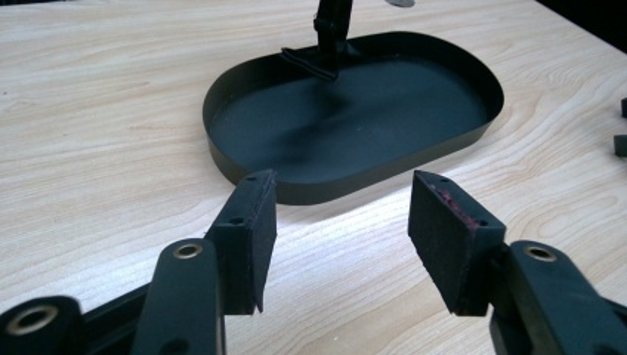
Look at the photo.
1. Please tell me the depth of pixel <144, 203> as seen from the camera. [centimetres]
Pixel <144, 203> sits about 23.3 centimetres away.
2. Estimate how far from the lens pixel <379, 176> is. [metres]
Approximately 0.260 metres.
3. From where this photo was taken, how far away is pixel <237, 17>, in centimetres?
It's roughly 39.9 centimetres from the lens.
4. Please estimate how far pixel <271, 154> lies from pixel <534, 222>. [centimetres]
~22.6 centimetres
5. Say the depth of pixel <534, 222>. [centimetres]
26.4 centimetres, roughly.
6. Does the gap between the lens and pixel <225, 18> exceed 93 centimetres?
No.
